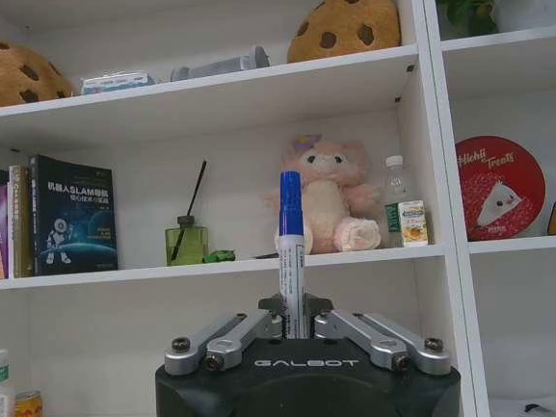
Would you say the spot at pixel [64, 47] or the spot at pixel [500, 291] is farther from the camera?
The spot at pixel [64, 47].
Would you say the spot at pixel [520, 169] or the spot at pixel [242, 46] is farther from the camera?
The spot at pixel [242, 46].
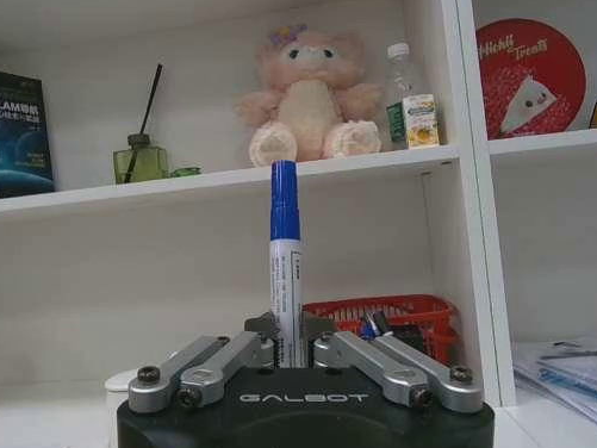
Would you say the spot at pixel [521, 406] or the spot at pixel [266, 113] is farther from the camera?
The spot at pixel [266, 113].
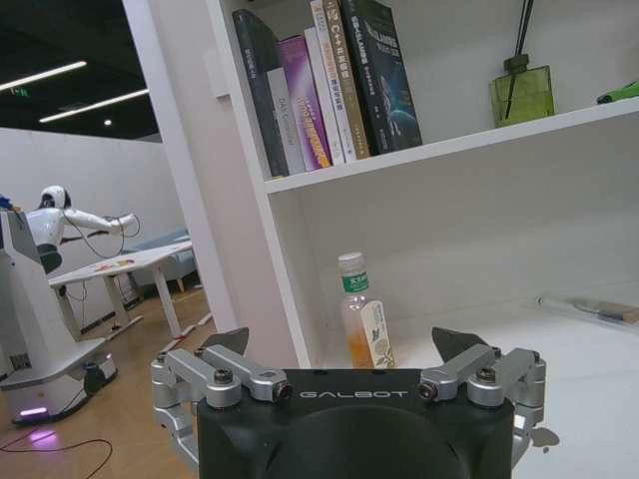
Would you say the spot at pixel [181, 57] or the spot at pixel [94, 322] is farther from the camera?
The spot at pixel [94, 322].
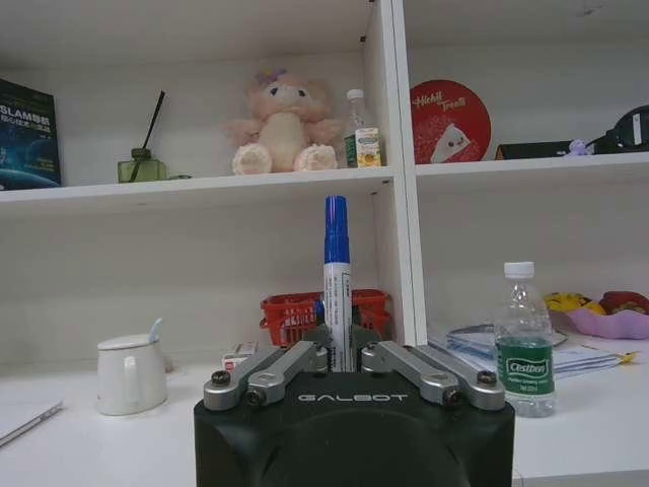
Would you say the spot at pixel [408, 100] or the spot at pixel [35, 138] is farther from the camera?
The spot at pixel [35, 138].
